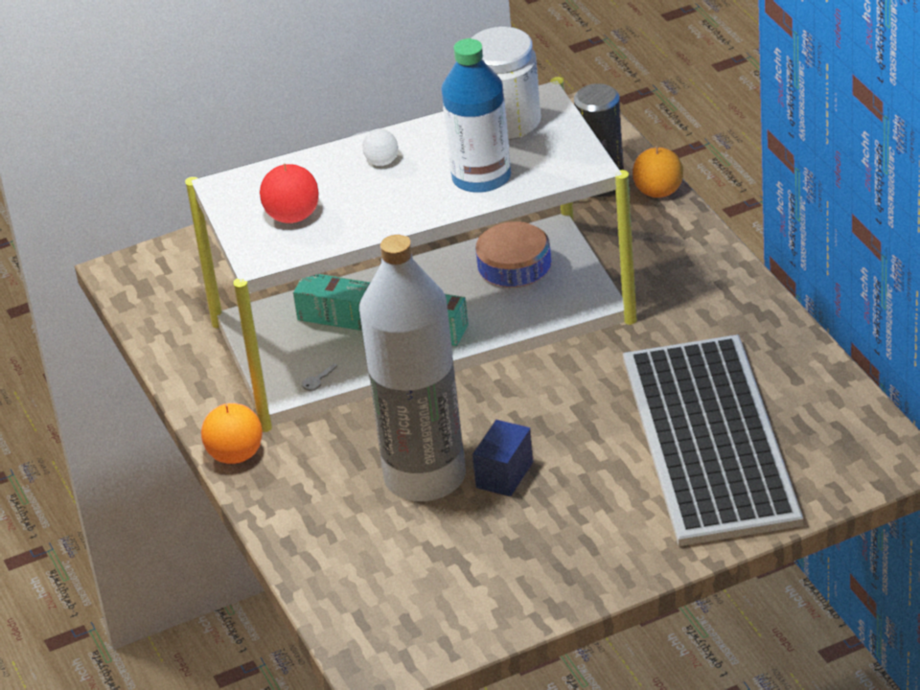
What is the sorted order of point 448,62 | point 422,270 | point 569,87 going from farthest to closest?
point 569,87, point 448,62, point 422,270

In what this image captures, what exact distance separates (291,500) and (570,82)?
2.247 m

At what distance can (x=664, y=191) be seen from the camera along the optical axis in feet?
10.833

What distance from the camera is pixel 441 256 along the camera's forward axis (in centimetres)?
324.8

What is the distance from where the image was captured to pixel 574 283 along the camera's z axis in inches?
125.58

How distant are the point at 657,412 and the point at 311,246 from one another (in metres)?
0.410

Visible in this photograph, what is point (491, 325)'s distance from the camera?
3.145 m

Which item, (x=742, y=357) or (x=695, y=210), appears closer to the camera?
(x=742, y=357)

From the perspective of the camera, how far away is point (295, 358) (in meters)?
3.130

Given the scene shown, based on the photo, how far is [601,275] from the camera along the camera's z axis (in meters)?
3.196

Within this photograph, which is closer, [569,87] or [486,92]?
[486,92]

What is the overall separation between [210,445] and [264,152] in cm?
79.0

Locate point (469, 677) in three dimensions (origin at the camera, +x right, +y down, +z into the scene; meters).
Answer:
(0.009, 0.327, 2.769)

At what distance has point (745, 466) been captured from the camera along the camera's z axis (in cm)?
293.5

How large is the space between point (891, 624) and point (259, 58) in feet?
3.805

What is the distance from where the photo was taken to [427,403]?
2.877 metres

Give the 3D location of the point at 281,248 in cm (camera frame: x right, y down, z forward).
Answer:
(-18.9, -10.2, 297.8)
